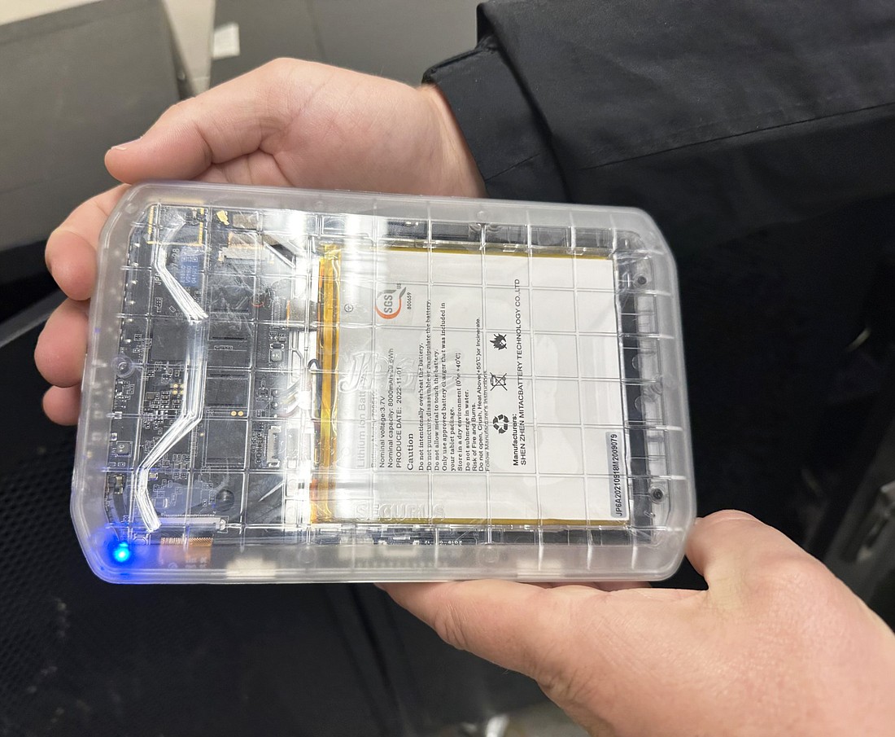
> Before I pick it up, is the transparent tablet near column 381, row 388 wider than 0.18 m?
No
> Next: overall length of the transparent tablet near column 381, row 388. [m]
0.22
